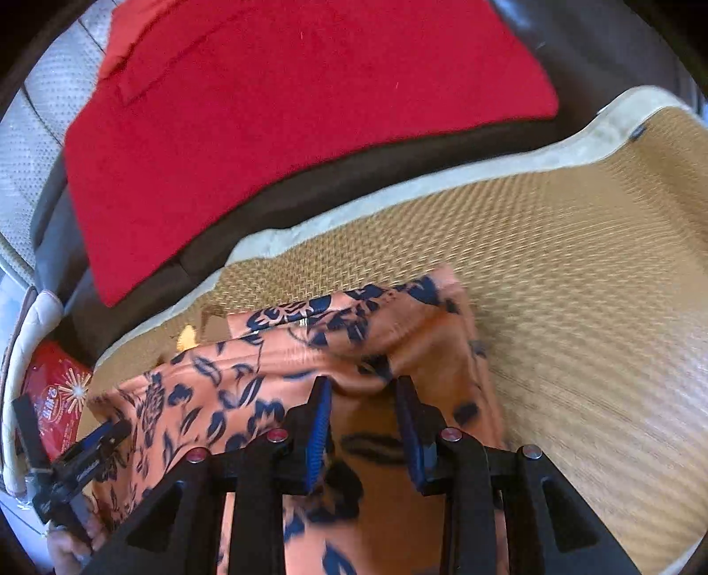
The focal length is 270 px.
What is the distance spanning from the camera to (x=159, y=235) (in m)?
0.326

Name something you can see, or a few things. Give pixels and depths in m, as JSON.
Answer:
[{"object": "garment", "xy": [275, 389], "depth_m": 0.144}]

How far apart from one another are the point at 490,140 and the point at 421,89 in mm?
111

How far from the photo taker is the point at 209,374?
17.0 cm

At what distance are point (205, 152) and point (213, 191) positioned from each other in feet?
0.192

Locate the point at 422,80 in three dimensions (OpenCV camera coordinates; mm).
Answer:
(80, -280, 241)

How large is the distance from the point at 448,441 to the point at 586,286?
13.5cm

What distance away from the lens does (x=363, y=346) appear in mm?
144

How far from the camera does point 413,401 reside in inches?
3.97

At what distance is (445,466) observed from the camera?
69 millimetres

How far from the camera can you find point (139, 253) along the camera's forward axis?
33.6cm

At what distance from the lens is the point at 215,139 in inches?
10.66

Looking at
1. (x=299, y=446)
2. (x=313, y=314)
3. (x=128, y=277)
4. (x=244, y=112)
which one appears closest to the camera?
(x=299, y=446)

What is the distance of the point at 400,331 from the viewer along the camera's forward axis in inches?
5.60

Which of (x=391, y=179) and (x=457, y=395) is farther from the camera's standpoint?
(x=391, y=179)

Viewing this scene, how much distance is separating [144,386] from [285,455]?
22.9 centimetres

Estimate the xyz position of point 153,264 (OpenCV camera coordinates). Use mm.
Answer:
(-332, -69, 346)

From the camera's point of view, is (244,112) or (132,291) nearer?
(244,112)
